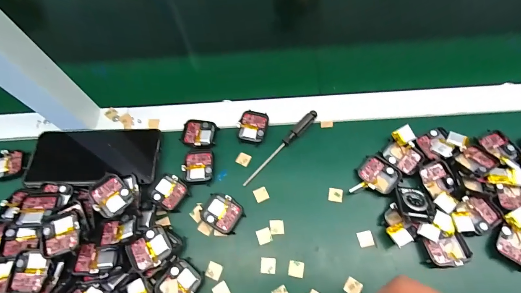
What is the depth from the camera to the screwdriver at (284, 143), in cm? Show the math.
Edge pixels: (315, 111), (242, 185)
True size across the line of sight ≈ 13.1 cm
Apparent size = √((315 − 242)² + (185 − 111)²) = 104 px
Focal length ≈ 280 px
Depth = focal length × true size ÷ apparent size = 280 × 13.1 ÷ 104 = 35.3 cm
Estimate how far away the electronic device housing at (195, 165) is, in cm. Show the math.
Edge pixels: (197, 150), (197, 183)
True size across the line of sight ≈ 4.2 cm
Apparent size = 183 − 150 = 33 px
Depth = focal length × true size ÷ apparent size = 280 × 4.2 ÷ 33 = 35.6 cm
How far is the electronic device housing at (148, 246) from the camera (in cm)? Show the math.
Edge pixels: (129, 260), (169, 240)
True size across the line of sight ≈ 4.7 cm
Apparent size = √((169 − 129)² + (260 − 240)²) = 45 px
Depth = focal length × true size ÷ apparent size = 280 × 4.7 ÷ 45 = 29.2 cm
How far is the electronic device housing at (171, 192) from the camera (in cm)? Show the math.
Edge pixels: (180, 179), (157, 205)
True size across the line of sight ≈ 4.2 cm
Apparent size = √((180 − 157)² + (205 − 179)²) = 35 px
Depth = focal length × true size ÷ apparent size = 280 × 4.2 ÷ 35 = 33.6 cm
